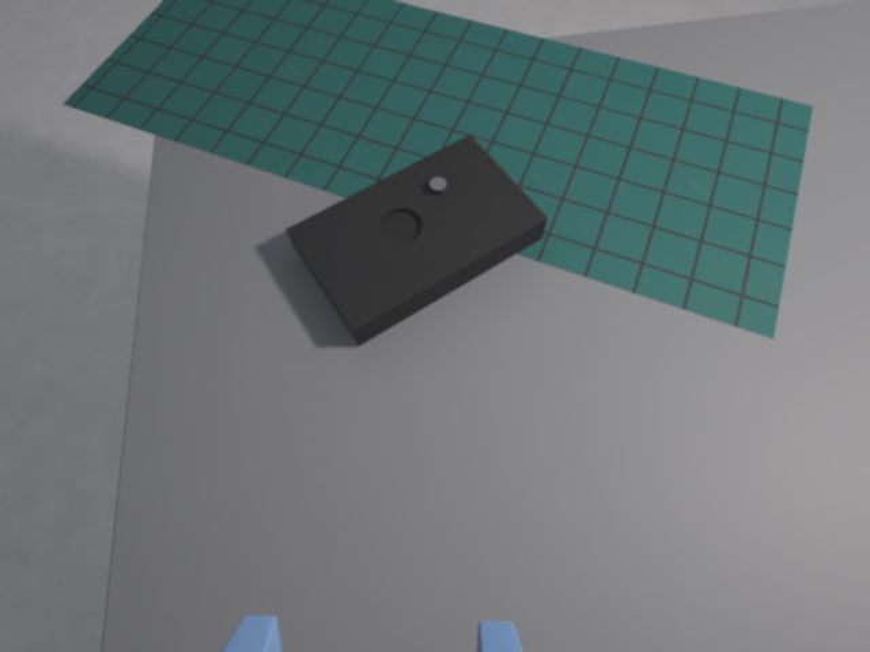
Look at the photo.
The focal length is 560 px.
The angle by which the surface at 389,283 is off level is 0°.
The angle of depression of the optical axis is 64°.
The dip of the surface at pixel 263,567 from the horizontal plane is 0°.
